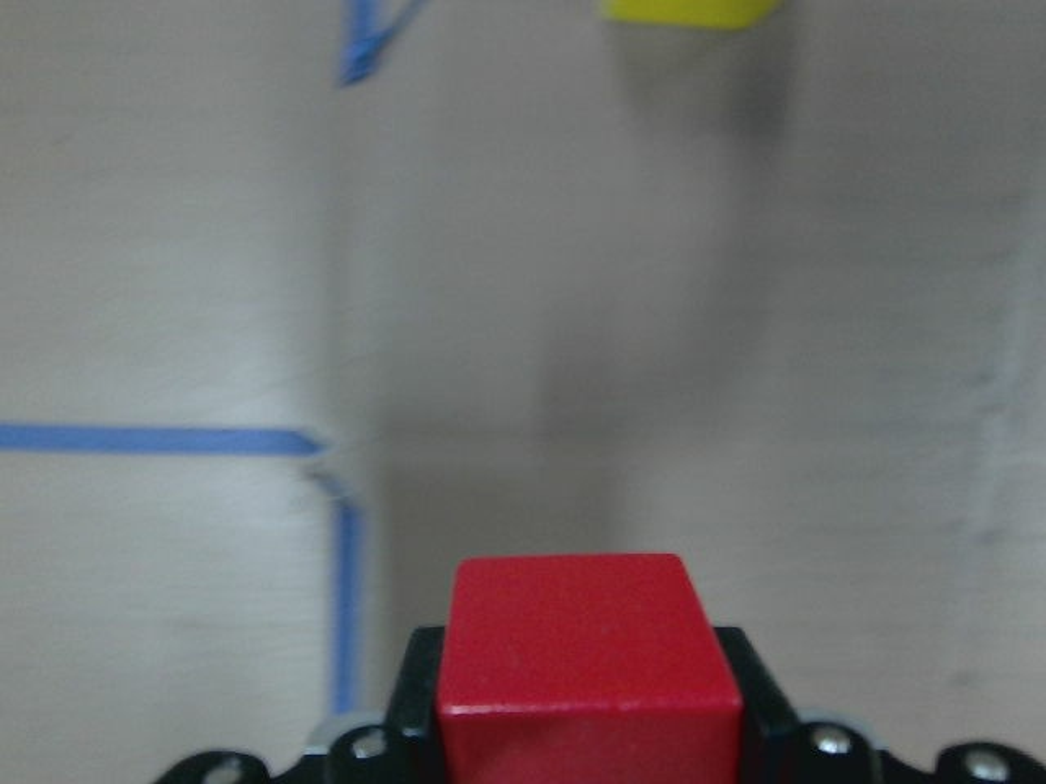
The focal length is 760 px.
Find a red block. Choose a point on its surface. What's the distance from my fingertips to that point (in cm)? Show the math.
Where the fingertips would meet: at (586, 666), depth ~ 16.0 cm
Red block: at (585, 670), depth ~ 12.8 cm
Forward = object depth - fingertip depth = 12.8 - 16.0 = -3.2 cm
Right of the fingertips ~ -0.3 cm
Down from the fingertips ~ -1.1 cm
Total distance = sqrt(forward**2 + right**2 + down**2) = sqrt((-3.2)**2 + (-0.3)**2 + (-1.1)**2) = 3.4 cm
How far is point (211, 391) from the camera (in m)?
0.279
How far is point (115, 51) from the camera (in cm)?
25.7
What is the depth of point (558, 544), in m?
0.293
